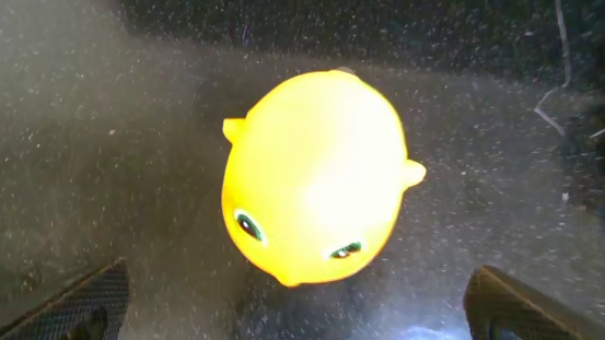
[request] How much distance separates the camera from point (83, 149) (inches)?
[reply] About 10 inches.
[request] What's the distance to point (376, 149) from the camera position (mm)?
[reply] About 105 millimetres.
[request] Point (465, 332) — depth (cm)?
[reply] About 21 centimetres.
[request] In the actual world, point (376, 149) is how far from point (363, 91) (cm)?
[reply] About 2 centimetres.
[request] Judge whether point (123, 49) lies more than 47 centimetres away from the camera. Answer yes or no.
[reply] No.
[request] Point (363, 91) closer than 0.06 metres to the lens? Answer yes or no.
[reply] No.
